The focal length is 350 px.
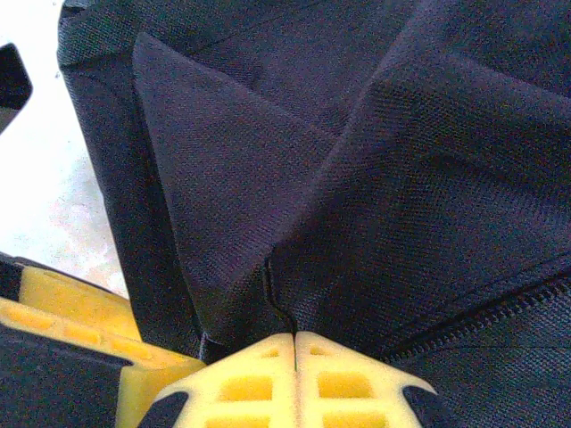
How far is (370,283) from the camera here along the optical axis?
115 mm

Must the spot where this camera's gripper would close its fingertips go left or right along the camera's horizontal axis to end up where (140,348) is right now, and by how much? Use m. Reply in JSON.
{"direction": "left", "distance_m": 0.041}

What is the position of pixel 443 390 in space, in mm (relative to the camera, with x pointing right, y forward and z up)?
(48, 107, -55)

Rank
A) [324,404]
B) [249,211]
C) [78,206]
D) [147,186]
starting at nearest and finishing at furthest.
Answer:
[324,404], [249,211], [147,186], [78,206]

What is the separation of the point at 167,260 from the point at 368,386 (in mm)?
105

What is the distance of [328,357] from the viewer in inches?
3.00

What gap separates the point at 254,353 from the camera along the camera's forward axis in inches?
3.10

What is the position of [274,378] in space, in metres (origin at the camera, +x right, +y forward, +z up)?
(-0.003, 0.068, -0.032)

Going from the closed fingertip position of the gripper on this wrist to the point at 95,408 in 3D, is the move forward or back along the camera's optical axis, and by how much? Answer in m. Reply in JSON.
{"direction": "back", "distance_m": 0.024}

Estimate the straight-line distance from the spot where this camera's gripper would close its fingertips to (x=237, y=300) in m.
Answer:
0.03

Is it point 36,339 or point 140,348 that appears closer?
point 36,339

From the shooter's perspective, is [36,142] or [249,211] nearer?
[249,211]

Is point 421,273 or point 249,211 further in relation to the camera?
point 249,211

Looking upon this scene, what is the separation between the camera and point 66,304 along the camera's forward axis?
0.13 meters

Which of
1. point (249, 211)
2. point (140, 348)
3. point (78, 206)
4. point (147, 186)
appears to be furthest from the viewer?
point (78, 206)

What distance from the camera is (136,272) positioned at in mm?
145

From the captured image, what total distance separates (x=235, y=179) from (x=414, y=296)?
3.02 inches

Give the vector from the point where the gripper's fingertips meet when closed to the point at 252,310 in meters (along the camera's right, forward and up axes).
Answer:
(-0.014, 0.027, 0.003)

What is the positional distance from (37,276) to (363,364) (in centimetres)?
12.3

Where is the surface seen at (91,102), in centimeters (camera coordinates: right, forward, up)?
(-9.5, 16.6, 5.4)

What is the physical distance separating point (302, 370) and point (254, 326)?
0.176 ft

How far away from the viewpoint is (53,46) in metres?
0.25

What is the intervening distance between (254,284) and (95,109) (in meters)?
0.12

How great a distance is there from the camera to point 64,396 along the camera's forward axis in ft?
0.22

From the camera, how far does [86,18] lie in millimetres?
168

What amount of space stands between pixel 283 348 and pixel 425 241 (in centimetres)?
5.9

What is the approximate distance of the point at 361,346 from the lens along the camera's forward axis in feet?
0.37
